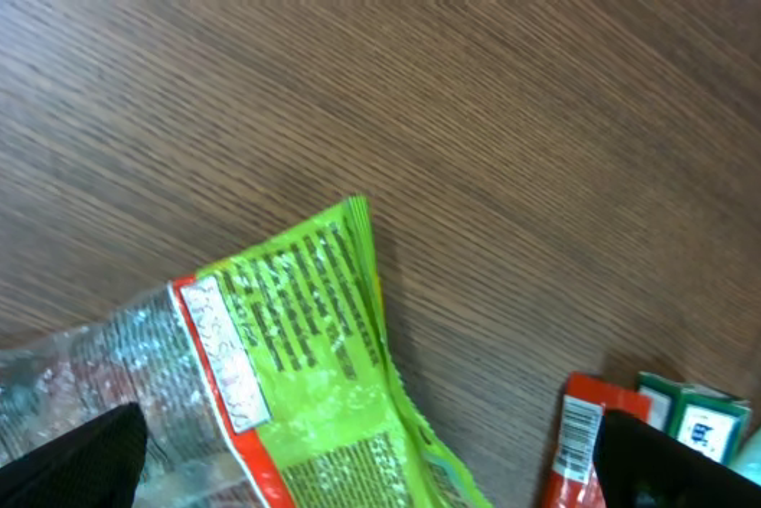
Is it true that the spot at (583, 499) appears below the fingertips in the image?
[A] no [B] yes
B

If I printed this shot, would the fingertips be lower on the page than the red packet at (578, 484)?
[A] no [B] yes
A

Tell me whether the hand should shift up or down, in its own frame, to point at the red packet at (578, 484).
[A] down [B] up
A

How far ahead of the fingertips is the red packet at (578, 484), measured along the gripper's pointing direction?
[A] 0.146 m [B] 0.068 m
B

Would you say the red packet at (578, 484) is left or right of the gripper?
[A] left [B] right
B

